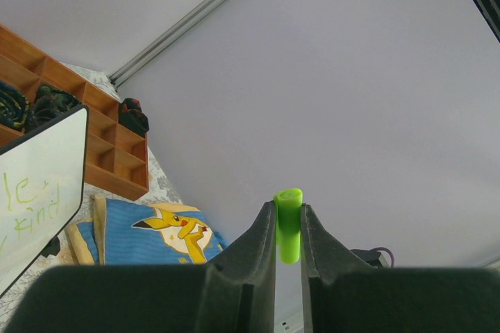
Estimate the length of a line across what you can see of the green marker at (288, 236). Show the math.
Real size ~ 3.5 cm
Opposite edges: (288, 189), (288, 263)
Size in the image = 263 - 189 = 74 px
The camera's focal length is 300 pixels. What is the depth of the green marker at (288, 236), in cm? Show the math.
Depth = focal length * real size / size in the image = 300 * 3.5 / 74 = 14.2 cm
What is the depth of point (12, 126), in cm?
48.5
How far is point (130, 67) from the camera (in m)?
0.91
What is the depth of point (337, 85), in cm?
82.4
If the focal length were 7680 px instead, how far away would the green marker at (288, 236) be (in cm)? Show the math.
Depth = focal length * real size / size in the image = 7680 * 3.5 / 74 = 363.2 cm
